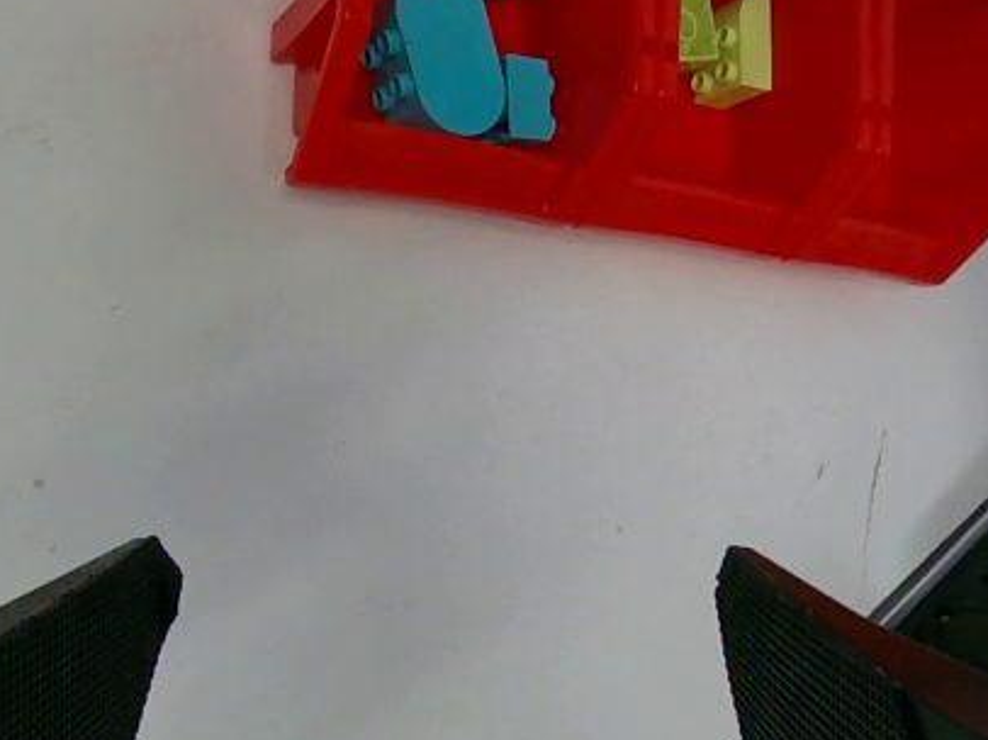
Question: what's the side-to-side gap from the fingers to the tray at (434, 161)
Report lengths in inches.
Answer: left by 0.5 in

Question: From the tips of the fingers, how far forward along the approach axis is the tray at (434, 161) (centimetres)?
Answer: 21.7 cm

